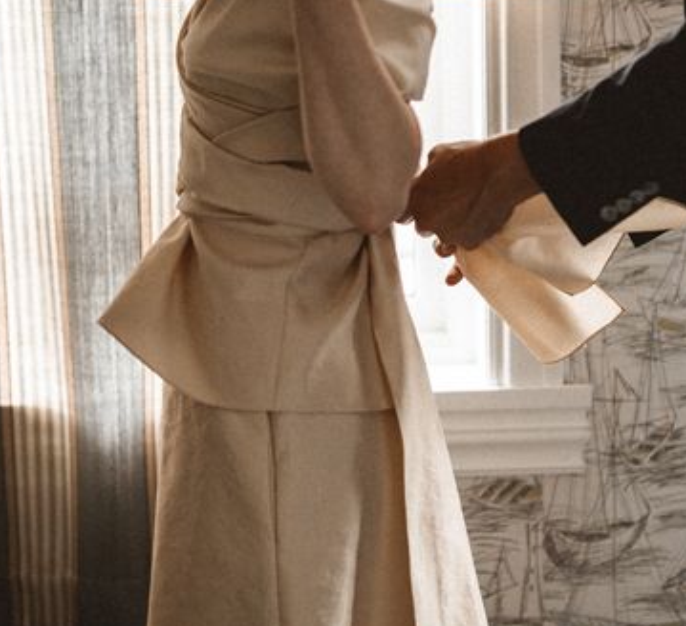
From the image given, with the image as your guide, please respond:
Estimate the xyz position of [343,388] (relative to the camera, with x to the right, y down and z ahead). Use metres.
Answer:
(0.00, 0.07, 1.21)

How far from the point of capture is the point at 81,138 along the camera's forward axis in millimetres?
1687

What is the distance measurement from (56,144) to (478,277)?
2.12 feet

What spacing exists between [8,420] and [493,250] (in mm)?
782

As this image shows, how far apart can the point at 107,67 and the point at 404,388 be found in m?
0.71

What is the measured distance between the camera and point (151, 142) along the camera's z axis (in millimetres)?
1696

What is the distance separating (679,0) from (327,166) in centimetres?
95

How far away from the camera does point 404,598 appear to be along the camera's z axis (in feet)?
4.06

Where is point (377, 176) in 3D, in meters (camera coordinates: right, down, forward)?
(0.03, -0.12, 1.12)

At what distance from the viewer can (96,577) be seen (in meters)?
1.78

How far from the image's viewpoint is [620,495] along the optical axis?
1970 millimetres

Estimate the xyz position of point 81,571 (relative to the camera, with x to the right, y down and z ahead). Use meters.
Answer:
(-0.37, 0.36, 1.79)

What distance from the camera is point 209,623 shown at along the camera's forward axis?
1.23 metres

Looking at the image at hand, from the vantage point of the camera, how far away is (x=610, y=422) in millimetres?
1950

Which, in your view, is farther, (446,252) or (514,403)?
(514,403)

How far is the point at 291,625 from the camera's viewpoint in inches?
47.0

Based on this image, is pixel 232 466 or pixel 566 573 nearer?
pixel 232 466

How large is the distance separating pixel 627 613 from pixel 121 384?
86 cm

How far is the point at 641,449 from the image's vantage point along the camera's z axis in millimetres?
1962

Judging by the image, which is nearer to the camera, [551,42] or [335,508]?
[335,508]

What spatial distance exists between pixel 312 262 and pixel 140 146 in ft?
1.85
